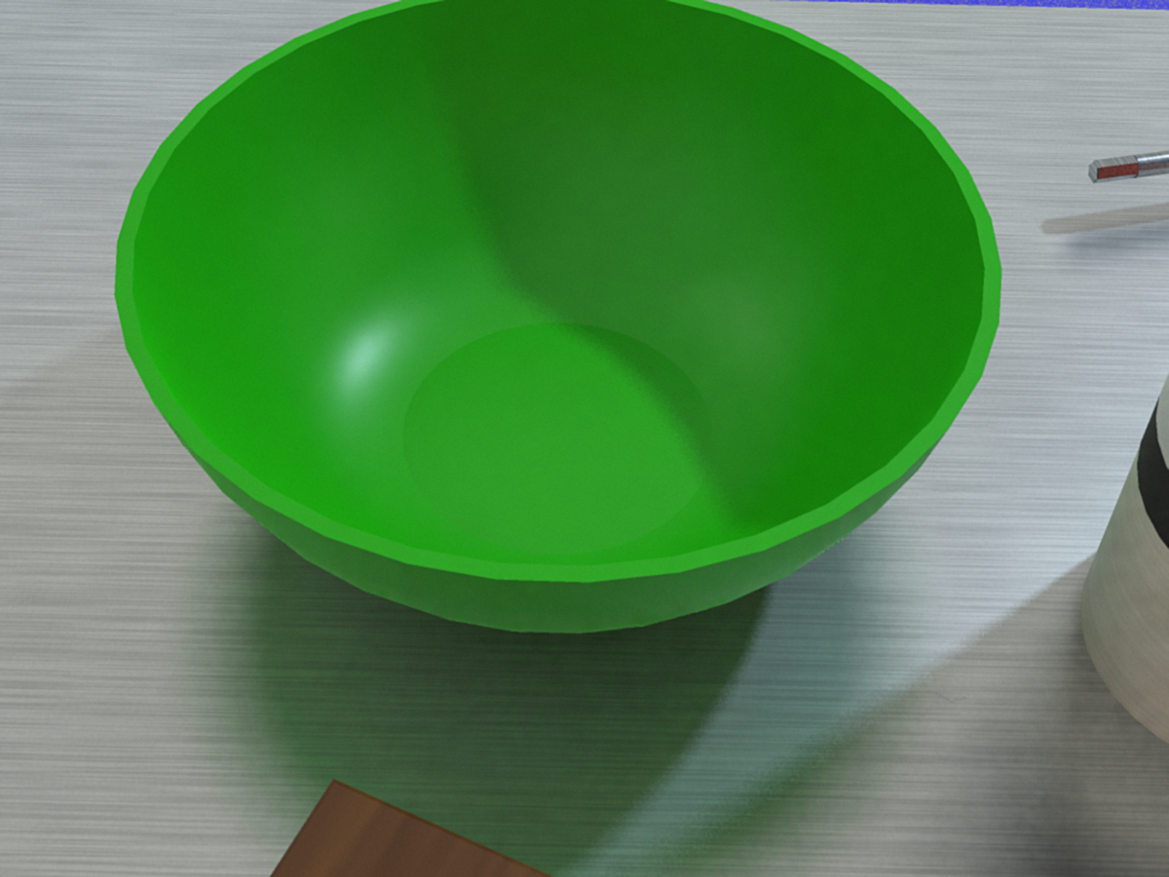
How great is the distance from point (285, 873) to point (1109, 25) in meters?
0.324

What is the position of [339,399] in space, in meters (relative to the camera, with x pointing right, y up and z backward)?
(-0.049, 0.008, -0.333)

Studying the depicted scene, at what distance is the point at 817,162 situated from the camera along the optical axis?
0.338m

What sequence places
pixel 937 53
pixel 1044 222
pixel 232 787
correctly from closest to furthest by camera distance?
pixel 232 787 → pixel 1044 222 → pixel 937 53

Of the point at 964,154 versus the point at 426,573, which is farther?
the point at 964,154

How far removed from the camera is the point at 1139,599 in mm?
284

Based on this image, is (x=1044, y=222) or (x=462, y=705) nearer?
(x=462, y=705)

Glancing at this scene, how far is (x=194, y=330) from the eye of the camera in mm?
306

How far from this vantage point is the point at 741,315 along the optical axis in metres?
0.348

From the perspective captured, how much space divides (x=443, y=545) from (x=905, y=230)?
0.107m

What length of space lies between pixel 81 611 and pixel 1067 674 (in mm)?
180

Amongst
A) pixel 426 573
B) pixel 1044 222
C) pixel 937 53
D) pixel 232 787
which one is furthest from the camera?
pixel 937 53

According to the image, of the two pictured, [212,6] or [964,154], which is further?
[212,6]

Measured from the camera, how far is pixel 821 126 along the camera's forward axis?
1.104 ft

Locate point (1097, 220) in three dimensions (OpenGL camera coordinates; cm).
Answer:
(11.9, 5.0, -38.6)

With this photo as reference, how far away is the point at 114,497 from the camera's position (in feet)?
1.069

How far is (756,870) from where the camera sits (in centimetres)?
27.6

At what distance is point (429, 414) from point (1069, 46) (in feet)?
0.679

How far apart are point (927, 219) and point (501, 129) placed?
95 mm

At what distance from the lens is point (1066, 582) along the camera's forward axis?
0.317 meters

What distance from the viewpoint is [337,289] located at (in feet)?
1.123

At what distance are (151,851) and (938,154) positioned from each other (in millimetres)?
186

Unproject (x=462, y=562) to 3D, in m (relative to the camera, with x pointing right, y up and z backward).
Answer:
(-0.018, -0.018, -0.245)
